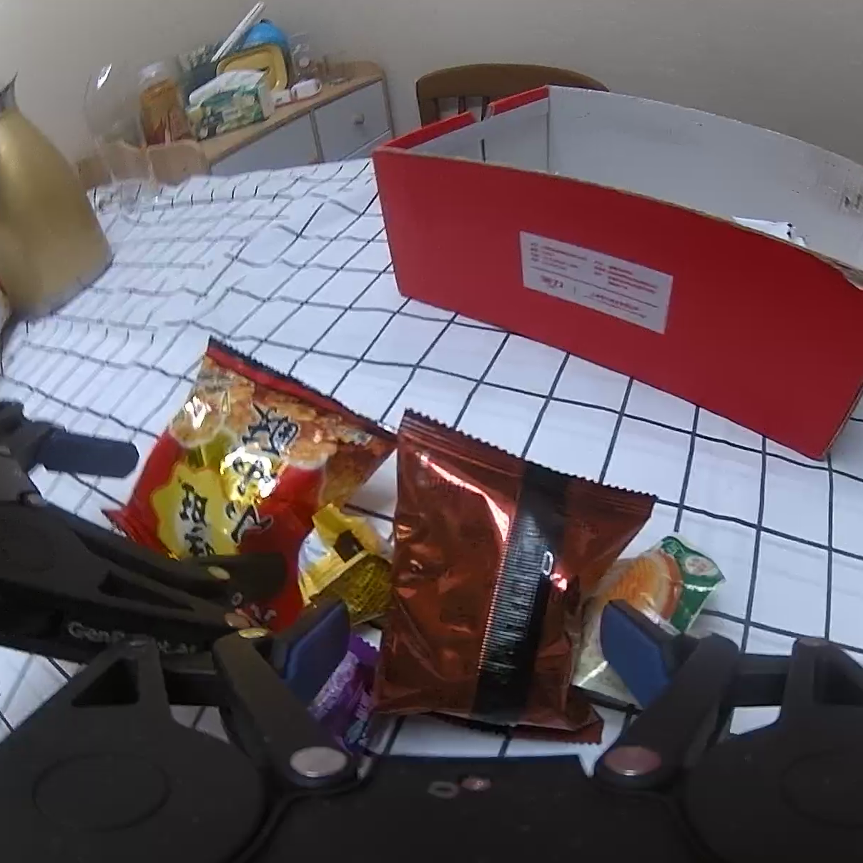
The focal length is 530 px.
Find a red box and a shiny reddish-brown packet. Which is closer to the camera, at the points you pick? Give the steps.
Red box: pixel (579, 221), depth ≈ 21.8 cm
Shiny reddish-brown packet: pixel (503, 544), depth ≈ 15.1 cm
Compare the depths: 15.1 < 21.8
Closer: shiny reddish-brown packet
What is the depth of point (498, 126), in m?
0.33
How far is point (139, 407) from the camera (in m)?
0.29
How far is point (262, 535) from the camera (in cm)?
18.6
